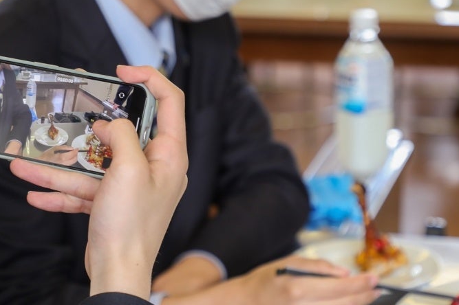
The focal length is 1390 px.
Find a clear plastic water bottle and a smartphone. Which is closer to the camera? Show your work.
Clear plastic water bottle: at (363, 97), depth ≈ 171.5 cm
Smartphone: at (49, 113), depth ≈ 118.0 cm
Depths: 118.0 < 171.5
Answer: smartphone
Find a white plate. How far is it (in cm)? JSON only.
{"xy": [397, 278], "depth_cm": 146.4}
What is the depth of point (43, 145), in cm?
117.8
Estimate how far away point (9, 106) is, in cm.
117.7
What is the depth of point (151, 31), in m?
1.60
